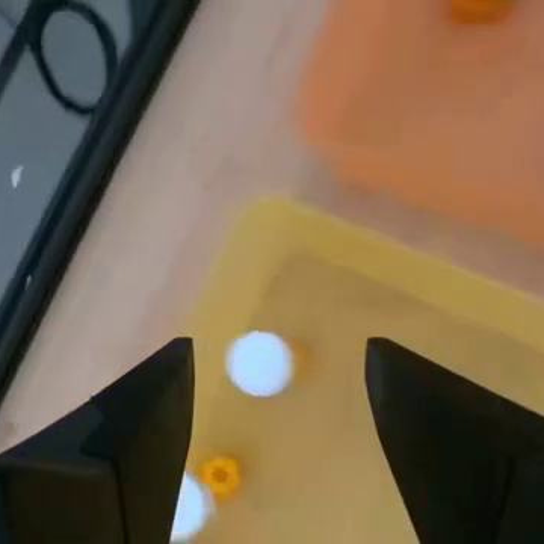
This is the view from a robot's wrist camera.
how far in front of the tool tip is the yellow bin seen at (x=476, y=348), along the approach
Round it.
The forward distance from the fingertips along the approach axis to the yellow bin seen at (x=476, y=348) is 0.11 meters.

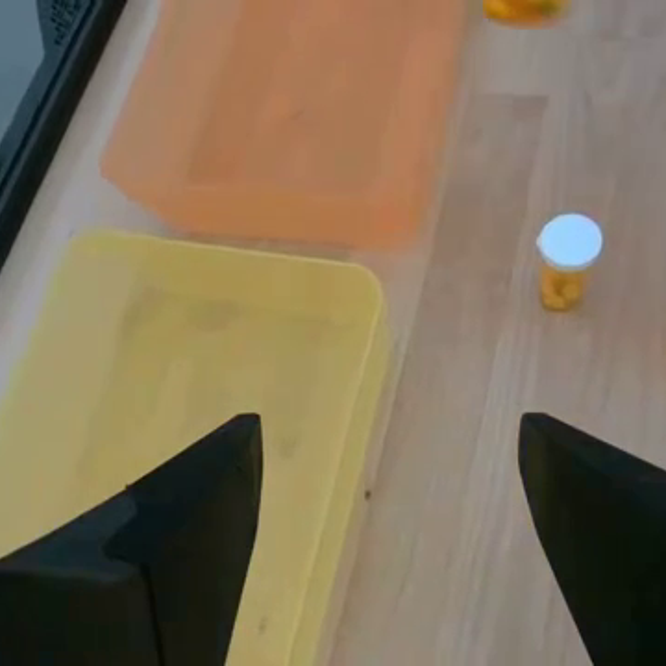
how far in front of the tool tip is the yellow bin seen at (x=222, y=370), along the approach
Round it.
The forward distance from the fingertips along the approach axis to the yellow bin seen at (x=222, y=370) is 0.23 meters.

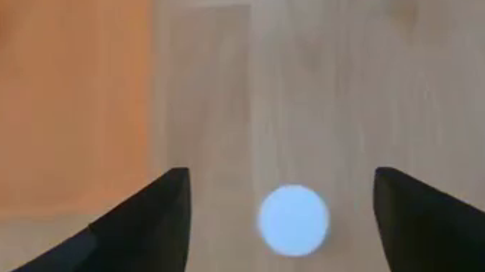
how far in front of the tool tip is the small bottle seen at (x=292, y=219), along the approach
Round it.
The forward distance from the fingertips along the approach axis to the small bottle seen at (x=292, y=219) is 0.05 meters.

